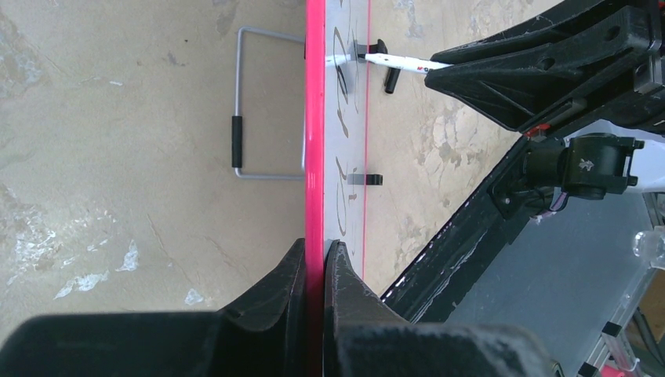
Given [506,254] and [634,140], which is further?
[506,254]

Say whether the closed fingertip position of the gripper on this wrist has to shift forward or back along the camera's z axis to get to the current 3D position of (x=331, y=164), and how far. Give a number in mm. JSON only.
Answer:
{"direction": "back", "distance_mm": 27}

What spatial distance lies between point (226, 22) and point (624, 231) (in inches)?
36.07

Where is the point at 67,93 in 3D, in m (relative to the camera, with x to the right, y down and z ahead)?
(-0.227, -0.083, 0.280)

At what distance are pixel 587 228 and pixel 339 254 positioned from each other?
2.500 ft

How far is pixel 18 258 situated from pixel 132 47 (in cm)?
20.1

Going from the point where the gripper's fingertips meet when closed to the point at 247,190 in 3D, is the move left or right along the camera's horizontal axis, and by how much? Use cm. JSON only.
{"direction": "left", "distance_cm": 8.8}

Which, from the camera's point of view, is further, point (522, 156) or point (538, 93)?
point (522, 156)

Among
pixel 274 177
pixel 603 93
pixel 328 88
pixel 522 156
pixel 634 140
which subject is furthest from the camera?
pixel 522 156

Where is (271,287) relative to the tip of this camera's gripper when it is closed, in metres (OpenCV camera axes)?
(-0.010, 0.001, -0.058)

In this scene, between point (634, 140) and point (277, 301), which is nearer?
point (277, 301)

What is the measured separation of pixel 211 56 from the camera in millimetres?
330

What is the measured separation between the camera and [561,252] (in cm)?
64.4

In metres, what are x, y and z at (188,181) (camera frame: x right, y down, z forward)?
(-0.146, -0.009, 0.329)

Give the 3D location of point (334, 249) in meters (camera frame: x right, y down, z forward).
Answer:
(-0.001, 0.022, 0.127)

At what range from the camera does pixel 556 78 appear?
0.684 ft

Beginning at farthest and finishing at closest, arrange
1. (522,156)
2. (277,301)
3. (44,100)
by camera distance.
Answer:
(522,156), (44,100), (277,301)

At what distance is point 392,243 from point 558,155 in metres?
0.290

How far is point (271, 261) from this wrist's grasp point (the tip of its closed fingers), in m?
0.243

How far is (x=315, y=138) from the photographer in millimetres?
106

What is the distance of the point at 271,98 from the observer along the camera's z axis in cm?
36.1

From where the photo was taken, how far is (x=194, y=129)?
1.076 ft

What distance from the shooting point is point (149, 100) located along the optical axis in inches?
12.12

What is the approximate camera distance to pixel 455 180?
19.75 inches

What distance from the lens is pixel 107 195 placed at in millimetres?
299

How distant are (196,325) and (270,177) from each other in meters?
0.339

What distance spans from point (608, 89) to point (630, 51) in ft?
0.089
